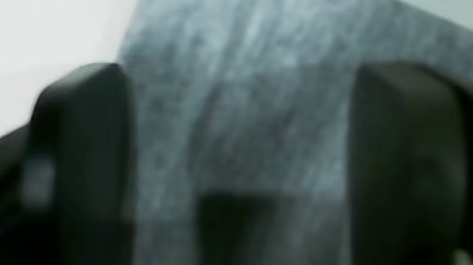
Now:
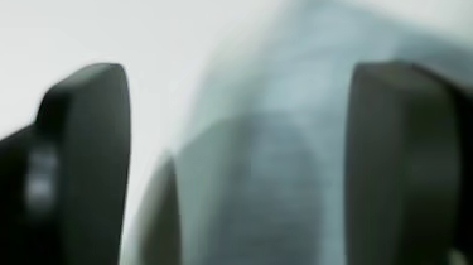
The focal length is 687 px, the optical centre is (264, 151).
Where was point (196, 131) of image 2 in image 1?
out of view
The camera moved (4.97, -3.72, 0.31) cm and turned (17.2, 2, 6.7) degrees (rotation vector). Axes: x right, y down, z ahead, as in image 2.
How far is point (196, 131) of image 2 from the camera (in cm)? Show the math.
Match in image 1: out of view, so can't triangulate
Depth by eye ~ 15.7 cm
